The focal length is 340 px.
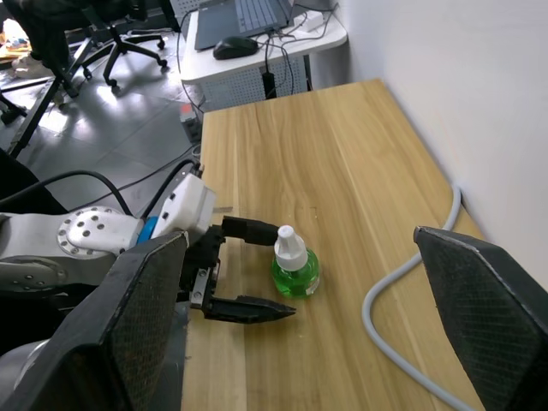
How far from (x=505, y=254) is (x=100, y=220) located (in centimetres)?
32.1

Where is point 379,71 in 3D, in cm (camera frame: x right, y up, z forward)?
(20.4, 25.3, 64.4)

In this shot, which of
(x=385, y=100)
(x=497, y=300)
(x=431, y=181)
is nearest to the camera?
(x=497, y=300)

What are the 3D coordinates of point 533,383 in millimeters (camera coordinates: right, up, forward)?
(48, -33, 61)

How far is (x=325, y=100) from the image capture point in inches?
23.24

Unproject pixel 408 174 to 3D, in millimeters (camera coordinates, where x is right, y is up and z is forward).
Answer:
(175, 37, 435)

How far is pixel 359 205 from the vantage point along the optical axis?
41.4cm

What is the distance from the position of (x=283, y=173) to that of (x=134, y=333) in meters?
0.43

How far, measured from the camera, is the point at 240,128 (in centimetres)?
57.6

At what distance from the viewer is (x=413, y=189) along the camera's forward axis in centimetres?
41.5

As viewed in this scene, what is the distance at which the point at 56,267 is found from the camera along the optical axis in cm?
29.3

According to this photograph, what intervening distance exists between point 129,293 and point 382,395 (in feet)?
0.90

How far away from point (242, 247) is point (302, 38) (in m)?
0.64

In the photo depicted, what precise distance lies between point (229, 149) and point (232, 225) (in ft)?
0.72

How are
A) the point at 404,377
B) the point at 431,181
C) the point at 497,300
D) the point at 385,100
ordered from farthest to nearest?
the point at 385,100 > the point at 431,181 > the point at 404,377 > the point at 497,300

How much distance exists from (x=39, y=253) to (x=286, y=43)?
735 millimetres

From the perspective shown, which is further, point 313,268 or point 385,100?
point 385,100

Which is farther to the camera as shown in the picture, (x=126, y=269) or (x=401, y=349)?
(x=401, y=349)

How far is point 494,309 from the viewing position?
68mm

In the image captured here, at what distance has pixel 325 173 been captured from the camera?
468mm

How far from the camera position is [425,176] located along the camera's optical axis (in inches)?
16.74

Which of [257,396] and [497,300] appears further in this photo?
[257,396]

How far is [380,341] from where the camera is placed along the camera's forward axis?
0.968 feet
